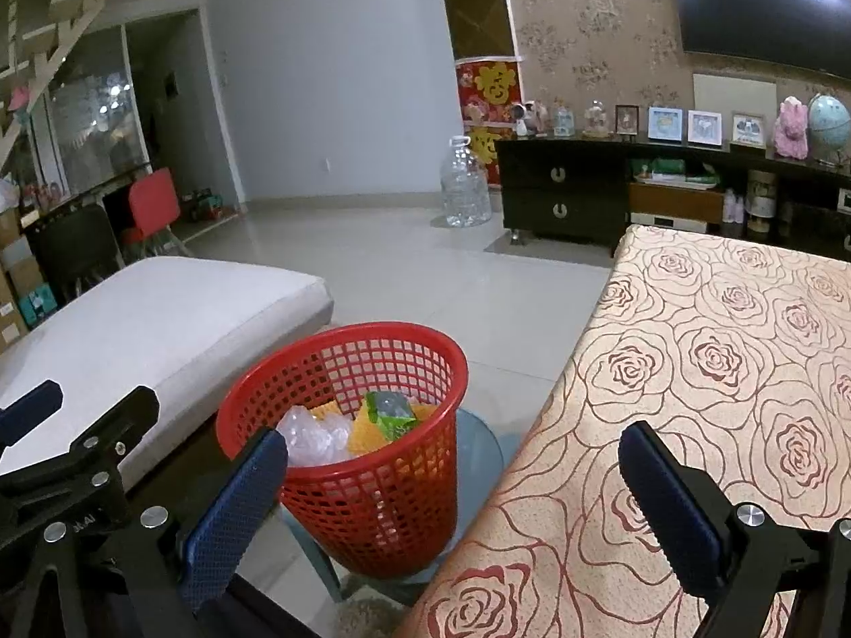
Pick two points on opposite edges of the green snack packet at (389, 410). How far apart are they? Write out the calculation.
Physical span: about 2.9 cm
Endpoints: (372, 423), (406, 398)
Apparent span = sqrt((406 - 372)^2 + (423 - 398)^2) = 42 px
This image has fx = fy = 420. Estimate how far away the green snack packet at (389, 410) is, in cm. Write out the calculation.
Distance = focal length * physical span / apparent span = 420 * 2.9 / 42 = 29.0 cm
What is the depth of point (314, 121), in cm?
248.1
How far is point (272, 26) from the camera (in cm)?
221.8
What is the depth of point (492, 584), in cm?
22.0
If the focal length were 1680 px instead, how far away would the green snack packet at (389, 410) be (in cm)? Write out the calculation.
Distance = focal length * physical span / apparent span = 1680 * 2.9 / 42 = 116.0 cm
